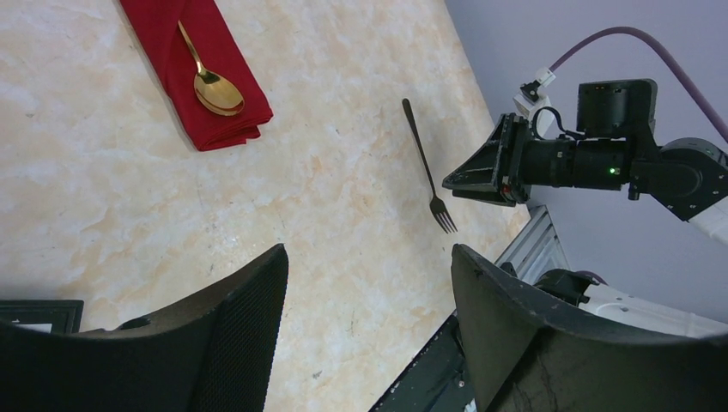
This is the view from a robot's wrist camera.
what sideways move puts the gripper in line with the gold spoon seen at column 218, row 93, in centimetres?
left 14.2

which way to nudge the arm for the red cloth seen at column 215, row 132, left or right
left

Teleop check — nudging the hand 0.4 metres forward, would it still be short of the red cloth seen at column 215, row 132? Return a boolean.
False

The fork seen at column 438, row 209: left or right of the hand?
right

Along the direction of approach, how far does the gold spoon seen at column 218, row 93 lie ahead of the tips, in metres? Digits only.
0.220

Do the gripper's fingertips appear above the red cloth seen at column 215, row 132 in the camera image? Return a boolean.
False

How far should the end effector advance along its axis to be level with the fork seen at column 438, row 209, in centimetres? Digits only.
27.5

